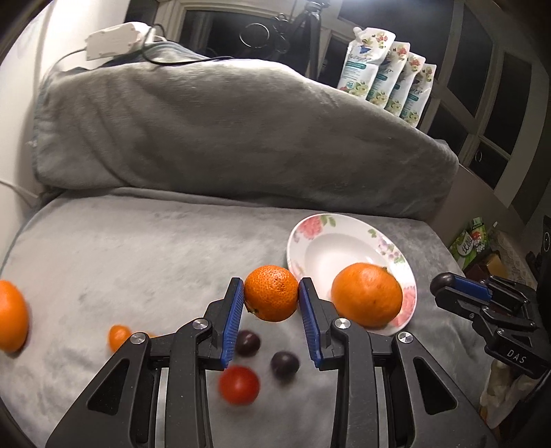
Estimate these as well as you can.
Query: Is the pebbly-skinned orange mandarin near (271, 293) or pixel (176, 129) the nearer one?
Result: the pebbly-skinned orange mandarin near (271, 293)
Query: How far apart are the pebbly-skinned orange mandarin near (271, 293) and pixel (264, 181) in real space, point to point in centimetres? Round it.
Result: 21 centimetres
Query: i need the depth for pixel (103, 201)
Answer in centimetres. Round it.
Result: 24 centimetres
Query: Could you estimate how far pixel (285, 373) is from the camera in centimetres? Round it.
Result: 14 centimetres
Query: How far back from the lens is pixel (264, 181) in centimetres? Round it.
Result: 29 centimetres
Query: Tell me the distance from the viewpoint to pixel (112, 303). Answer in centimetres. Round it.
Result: 15 centimetres
